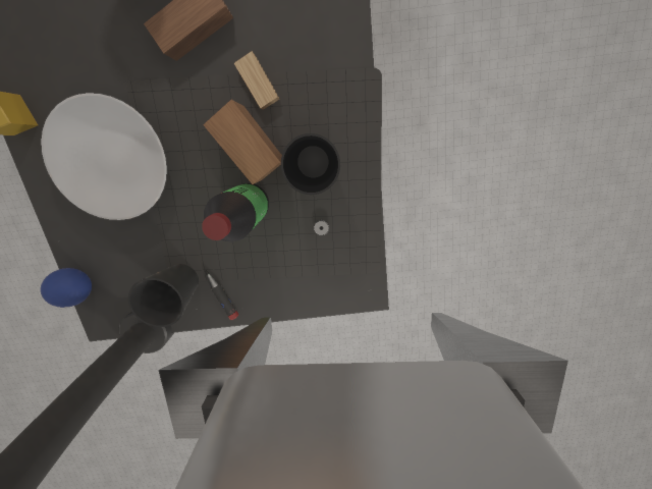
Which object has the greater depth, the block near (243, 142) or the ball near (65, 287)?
the ball
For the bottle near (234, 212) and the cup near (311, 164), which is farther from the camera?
the cup
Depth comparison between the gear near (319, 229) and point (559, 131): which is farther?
point (559, 131)
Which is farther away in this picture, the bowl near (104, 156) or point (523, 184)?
point (523, 184)
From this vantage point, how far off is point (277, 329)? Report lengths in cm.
134.0 cm
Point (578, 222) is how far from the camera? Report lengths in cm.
119.8 cm
